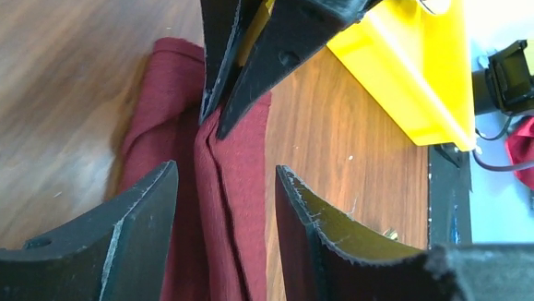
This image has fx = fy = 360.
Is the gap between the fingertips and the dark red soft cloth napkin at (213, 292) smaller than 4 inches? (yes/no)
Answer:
Yes.
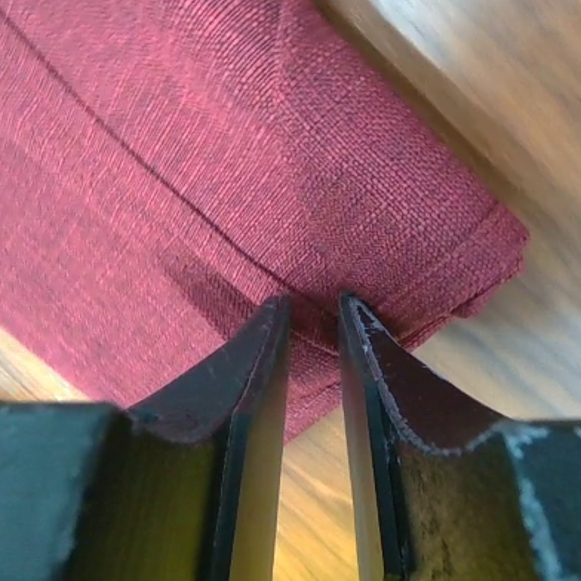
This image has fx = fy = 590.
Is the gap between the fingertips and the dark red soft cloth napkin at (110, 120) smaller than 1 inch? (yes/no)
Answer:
No.
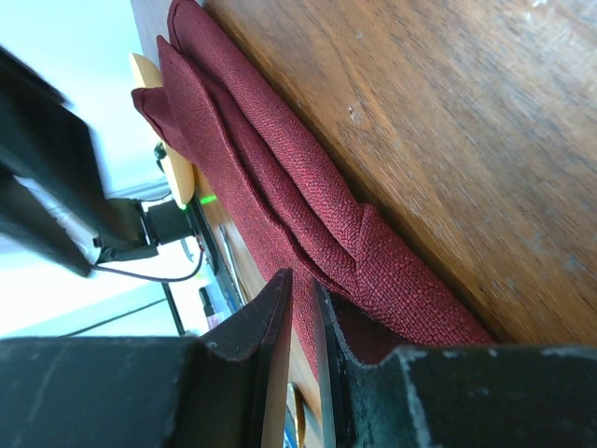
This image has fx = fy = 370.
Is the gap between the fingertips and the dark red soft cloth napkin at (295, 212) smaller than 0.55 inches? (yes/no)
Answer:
No.
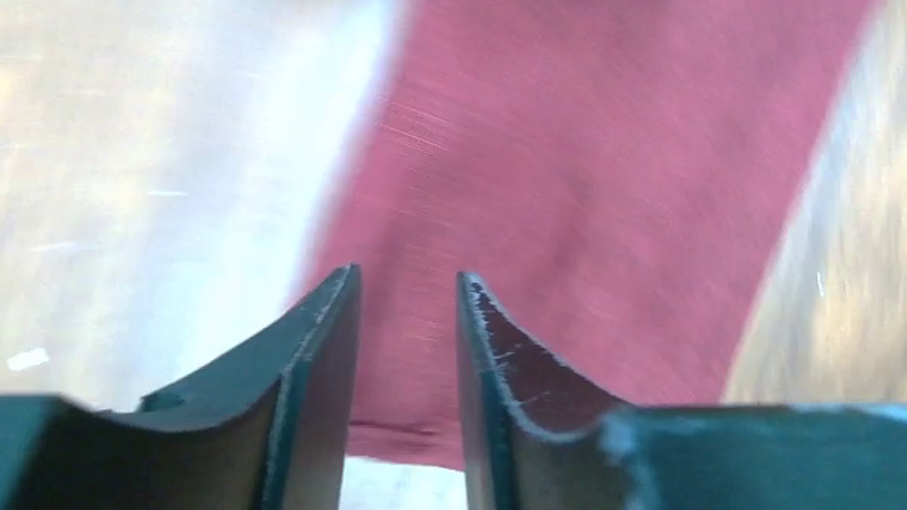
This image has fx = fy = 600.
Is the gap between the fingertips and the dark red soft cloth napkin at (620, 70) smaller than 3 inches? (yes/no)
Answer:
No.
